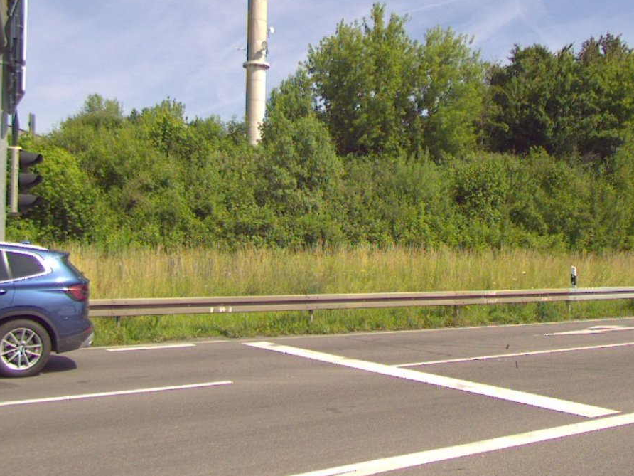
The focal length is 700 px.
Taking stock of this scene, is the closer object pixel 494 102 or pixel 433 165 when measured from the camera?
pixel 433 165

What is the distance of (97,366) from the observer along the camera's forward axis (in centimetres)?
930

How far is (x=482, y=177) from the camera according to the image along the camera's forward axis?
3918 centimetres

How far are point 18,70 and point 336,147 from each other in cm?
3113

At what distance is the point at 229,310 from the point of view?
1565 centimetres

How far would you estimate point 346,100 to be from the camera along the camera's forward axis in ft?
135

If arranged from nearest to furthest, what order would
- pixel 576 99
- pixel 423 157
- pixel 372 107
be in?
1. pixel 423 157
2. pixel 372 107
3. pixel 576 99

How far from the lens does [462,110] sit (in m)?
42.7

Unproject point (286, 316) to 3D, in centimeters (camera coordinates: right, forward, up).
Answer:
(-64, 1457, -158)

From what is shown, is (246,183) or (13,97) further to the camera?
(246,183)

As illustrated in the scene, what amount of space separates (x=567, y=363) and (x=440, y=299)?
21.2ft

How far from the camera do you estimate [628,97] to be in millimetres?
48599

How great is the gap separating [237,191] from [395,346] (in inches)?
871

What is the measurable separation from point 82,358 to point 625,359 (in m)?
7.72

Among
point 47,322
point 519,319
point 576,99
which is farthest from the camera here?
point 576,99

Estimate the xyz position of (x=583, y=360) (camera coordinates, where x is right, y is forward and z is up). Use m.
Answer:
(3.85, 10.24, -1.70)

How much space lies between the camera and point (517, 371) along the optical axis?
9.11 m

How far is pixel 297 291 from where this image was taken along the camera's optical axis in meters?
17.9

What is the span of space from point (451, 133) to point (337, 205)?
11532 mm

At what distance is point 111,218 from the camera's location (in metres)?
29.8

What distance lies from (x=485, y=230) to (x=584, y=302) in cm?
1748

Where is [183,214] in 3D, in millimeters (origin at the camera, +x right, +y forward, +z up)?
(-5915, 30843, 1014)

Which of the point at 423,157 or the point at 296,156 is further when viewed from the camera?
the point at 423,157
